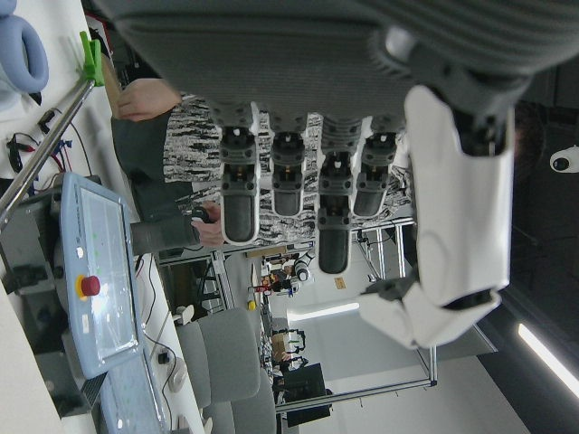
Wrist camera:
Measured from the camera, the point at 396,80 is 8.3 cm away.
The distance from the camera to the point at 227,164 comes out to 19.4 cm.
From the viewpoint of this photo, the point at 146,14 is 7.6 cm away.
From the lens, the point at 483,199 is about 7.9 cm away.
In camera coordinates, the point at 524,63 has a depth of 6.3 cm.
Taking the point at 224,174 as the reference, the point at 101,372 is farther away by 40.5 cm.
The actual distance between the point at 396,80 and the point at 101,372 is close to 64.8 cm.
